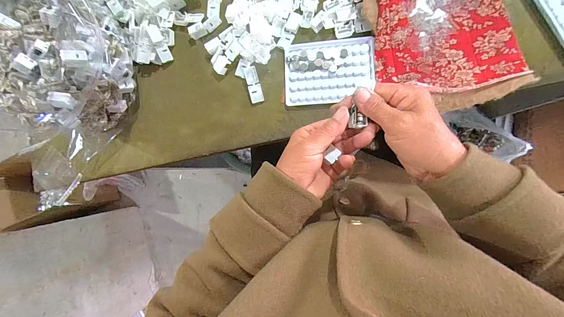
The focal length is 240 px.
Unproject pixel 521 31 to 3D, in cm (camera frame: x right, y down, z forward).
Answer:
(32.2, -17.2, 32.9)

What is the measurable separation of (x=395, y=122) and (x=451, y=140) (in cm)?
5.2

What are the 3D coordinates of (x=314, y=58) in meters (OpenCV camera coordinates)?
(0.048, -0.147, 0.360)

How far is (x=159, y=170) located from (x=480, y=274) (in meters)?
1.191

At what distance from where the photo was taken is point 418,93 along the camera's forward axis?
238 mm

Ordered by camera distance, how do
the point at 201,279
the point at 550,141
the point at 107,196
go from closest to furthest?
the point at 201,279 → the point at 550,141 → the point at 107,196

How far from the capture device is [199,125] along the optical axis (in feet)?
1.293

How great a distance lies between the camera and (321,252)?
0.241 meters

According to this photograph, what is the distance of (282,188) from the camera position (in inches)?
10.04

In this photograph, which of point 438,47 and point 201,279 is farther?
point 438,47

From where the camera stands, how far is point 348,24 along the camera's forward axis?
0.355m

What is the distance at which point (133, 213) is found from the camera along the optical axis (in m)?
1.131

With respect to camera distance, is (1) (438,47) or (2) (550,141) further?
(2) (550,141)

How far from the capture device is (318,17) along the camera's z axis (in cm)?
35.6

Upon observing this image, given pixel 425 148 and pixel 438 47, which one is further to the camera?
pixel 438 47

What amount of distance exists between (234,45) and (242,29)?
24mm

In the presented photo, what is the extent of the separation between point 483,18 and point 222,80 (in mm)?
368

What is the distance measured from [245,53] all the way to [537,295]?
0.393 meters

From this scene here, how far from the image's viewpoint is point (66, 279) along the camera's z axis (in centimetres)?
78.4

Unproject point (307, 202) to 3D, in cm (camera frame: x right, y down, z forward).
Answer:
(2.7, 4.7, 26.4)

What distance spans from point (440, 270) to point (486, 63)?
0.285 m

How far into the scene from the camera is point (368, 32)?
1.161 ft

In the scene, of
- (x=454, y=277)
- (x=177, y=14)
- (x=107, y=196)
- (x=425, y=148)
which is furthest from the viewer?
(x=107, y=196)
